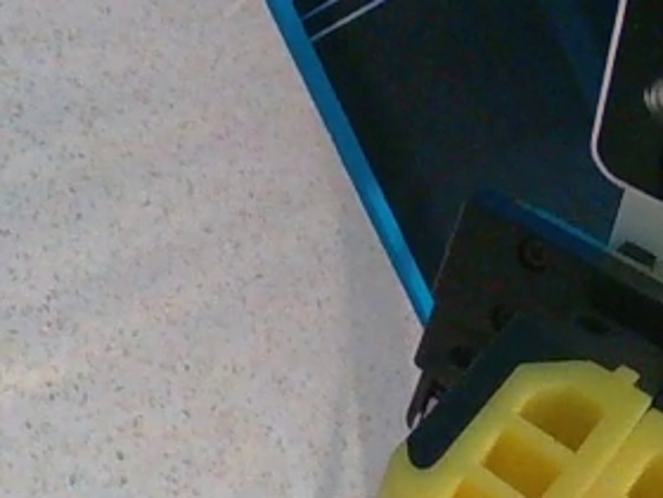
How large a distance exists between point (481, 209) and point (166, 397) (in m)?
0.280

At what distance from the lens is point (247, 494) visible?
1.466ft

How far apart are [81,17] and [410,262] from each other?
351mm

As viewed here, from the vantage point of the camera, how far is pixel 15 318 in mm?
366

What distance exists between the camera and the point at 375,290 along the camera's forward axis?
65.3 cm

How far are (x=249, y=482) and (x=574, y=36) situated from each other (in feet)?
1.338

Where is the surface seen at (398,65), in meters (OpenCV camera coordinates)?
(0.053, -0.145, 0.725)

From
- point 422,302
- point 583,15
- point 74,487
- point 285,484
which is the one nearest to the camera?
point 74,487

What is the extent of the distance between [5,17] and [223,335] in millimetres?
188

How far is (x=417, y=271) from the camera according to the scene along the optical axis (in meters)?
0.751

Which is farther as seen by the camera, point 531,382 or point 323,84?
point 323,84

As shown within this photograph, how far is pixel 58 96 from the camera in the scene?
0.440 metres

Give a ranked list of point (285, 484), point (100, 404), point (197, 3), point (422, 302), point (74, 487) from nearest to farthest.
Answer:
point (74, 487) → point (100, 404) → point (285, 484) → point (197, 3) → point (422, 302)

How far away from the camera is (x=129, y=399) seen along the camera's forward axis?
1.325 ft

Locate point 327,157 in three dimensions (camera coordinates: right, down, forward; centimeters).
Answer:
(-0.2, -6.7, 67.2)

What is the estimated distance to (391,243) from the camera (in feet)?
2.403

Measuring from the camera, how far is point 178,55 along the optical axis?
547mm

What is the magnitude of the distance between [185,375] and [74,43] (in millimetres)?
177

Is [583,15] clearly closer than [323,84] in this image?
Yes

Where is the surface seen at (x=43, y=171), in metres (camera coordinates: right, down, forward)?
(-0.128, -0.035, 0.412)

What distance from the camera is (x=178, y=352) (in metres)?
0.444

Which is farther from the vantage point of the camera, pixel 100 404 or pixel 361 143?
pixel 361 143

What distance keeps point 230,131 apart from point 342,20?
8.46 inches
